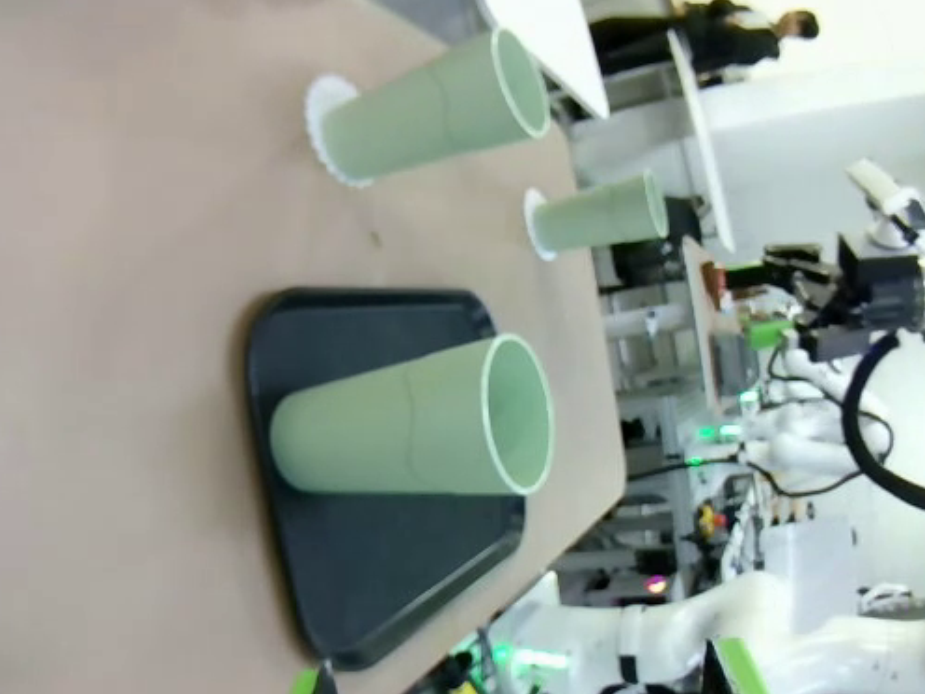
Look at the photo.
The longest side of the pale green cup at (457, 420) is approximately 17.4 cm.
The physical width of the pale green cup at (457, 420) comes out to 7.2 cm.
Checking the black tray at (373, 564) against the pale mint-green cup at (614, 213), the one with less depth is the black tray.
